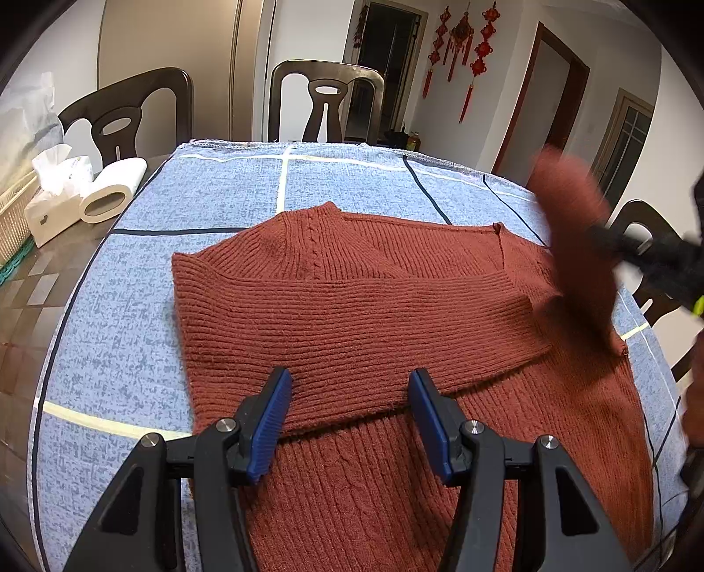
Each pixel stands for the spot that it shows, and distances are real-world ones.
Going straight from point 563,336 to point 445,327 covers 12cm.
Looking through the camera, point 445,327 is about 15cm away.
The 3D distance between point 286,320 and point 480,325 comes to 12cm.
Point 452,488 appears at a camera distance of 9cm.
